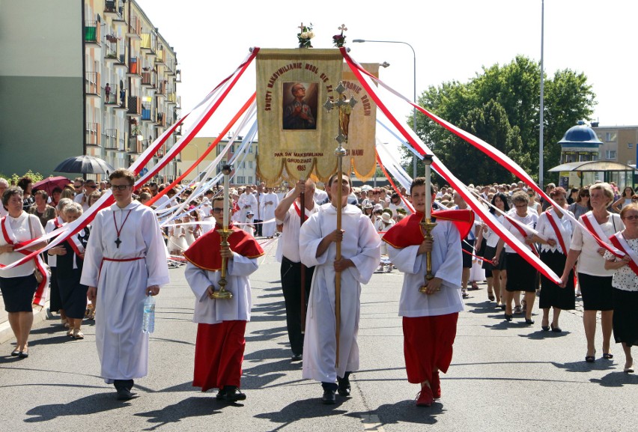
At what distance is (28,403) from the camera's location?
7.66 meters

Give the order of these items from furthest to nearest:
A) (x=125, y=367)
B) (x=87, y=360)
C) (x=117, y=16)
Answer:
(x=117, y=16) > (x=87, y=360) > (x=125, y=367)

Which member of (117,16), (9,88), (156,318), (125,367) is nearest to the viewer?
(125,367)

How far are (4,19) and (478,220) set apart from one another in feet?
124

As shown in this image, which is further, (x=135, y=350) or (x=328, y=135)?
(x=328, y=135)

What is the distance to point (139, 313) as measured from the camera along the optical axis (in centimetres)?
814

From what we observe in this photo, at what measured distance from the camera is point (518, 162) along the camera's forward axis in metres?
65.6

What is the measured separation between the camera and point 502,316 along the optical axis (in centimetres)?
1345

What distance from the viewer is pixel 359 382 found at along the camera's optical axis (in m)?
8.51

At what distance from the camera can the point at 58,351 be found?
10281 millimetres

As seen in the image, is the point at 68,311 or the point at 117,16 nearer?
the point at 68,311

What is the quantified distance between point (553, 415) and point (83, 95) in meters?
39.9

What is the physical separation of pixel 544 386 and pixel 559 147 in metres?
65.4

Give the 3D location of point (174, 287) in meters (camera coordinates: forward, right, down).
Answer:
(17.27, -2.88, 1.43)

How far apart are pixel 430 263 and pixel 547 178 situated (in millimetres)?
64151

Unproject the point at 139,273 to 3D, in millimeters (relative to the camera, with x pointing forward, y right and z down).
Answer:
(8117, -1682, 541)

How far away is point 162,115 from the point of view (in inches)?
3110

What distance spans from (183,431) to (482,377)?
11.0 feet

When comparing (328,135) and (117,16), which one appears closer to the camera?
(328,135)

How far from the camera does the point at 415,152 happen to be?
9.68m

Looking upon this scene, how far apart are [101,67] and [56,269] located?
46.5 meters

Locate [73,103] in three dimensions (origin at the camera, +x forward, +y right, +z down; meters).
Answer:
(47.56, -13.48, -6.17)

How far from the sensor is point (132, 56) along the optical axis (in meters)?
67.6
